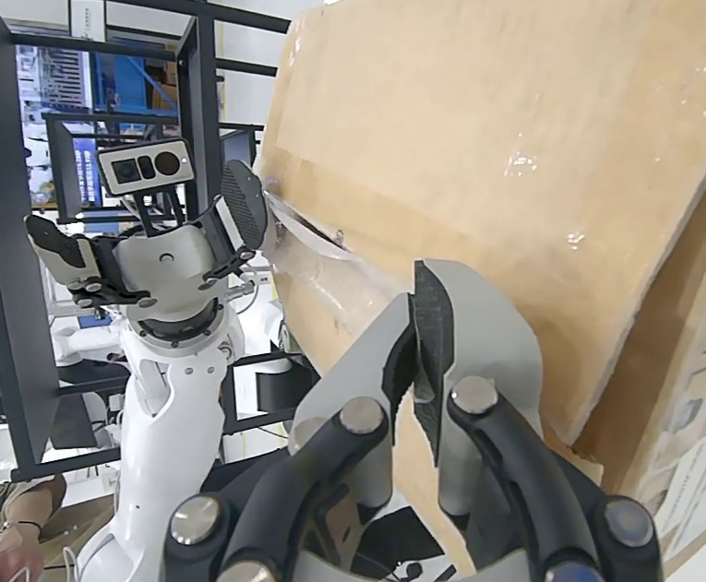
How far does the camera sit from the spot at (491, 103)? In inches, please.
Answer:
I'd estimate 5.3 inches.
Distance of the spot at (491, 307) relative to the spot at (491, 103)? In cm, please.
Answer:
Looks like 7.5 centimetres.
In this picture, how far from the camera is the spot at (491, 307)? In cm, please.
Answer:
Looks like 9.6 centimetres.
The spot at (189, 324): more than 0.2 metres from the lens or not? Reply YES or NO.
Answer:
YES.
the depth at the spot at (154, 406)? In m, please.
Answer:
Maybe 0.449 metres.
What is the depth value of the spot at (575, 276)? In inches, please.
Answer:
Looks like 4.3 inches.
